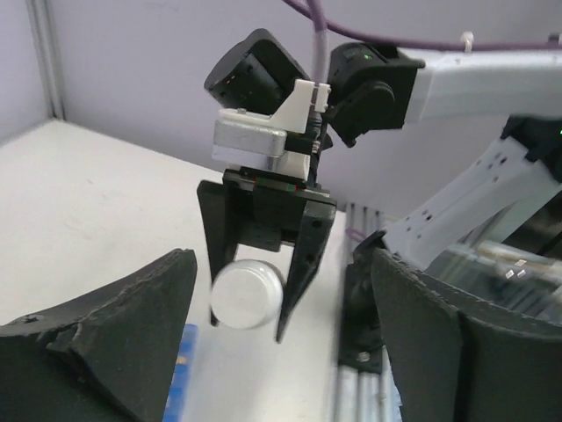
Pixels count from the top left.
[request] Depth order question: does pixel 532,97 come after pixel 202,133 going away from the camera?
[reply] no
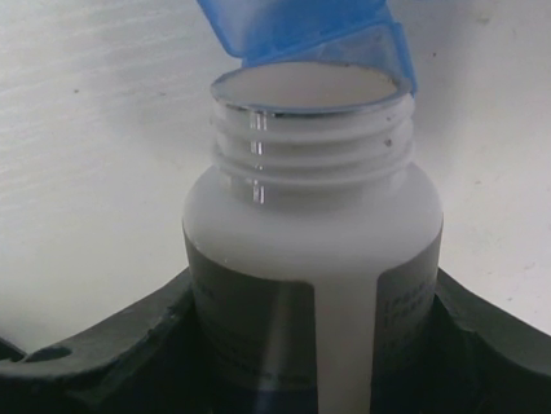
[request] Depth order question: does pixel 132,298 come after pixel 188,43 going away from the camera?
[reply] yes
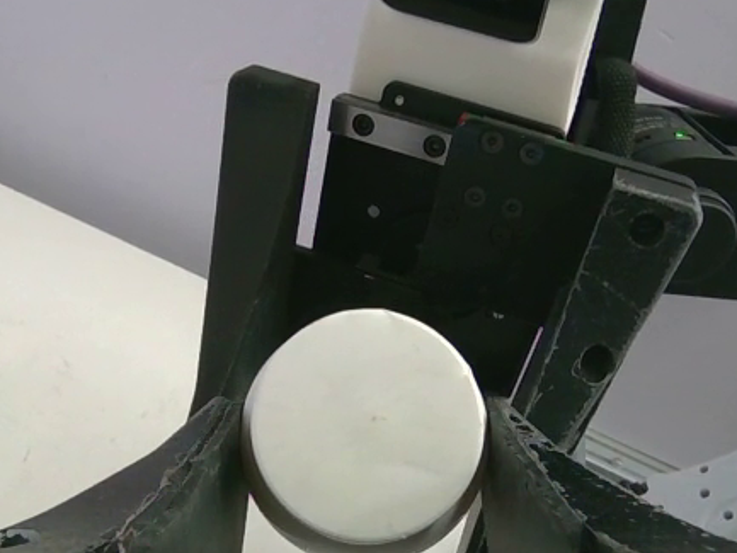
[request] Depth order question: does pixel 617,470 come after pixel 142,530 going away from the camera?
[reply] yes
